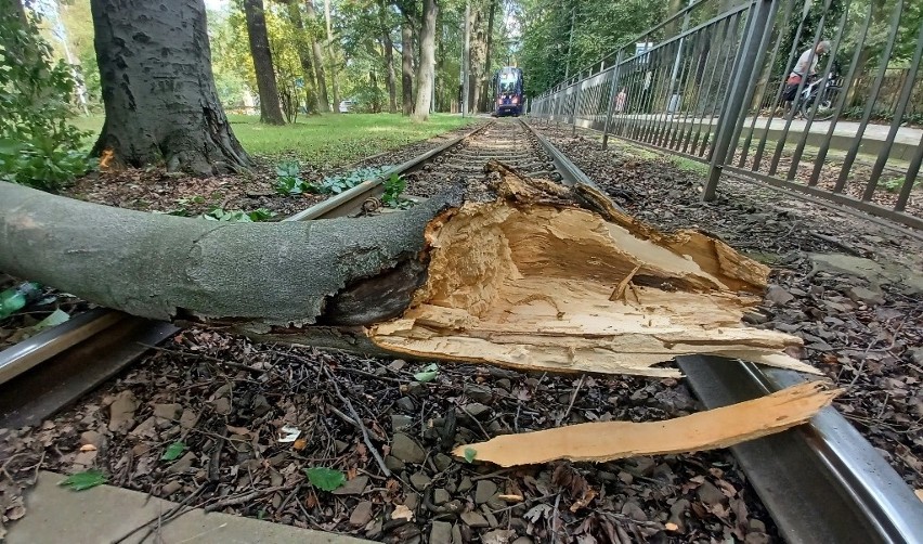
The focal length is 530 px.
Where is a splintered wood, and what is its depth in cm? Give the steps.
Position in the image: (577, 292)
Opposite edges: (428, 279), (798, 340)
Span in the image = √((798 − 428)² + (340 − 279)²) = 375 px
Real span ≈ 89.8 cm
Distance = focal length × real span ÷ span in the image = 530 × 89.8 ÷ 375 = 126.9 cm
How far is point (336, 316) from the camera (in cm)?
119.2
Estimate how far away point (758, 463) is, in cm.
120.4
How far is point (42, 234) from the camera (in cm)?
137.4
